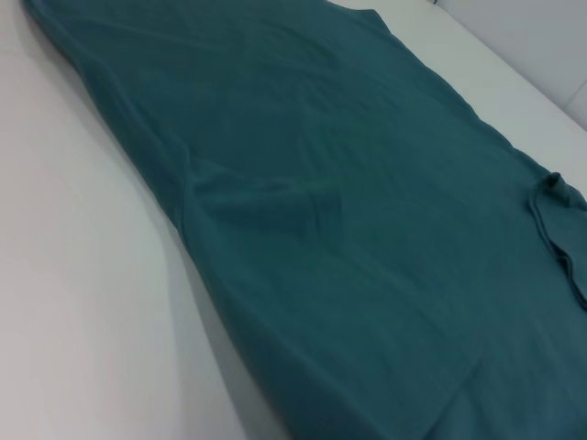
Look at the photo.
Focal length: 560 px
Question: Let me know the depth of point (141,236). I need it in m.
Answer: Around 0.279 m.

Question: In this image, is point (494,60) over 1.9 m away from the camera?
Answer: No.

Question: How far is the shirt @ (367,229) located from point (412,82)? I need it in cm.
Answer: Around 36.5 cm.

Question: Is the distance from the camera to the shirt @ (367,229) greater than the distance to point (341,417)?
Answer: Yes.

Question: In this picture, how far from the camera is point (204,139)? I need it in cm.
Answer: Around 36.9 cm.

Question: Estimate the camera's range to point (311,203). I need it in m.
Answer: Around 0.363 m.

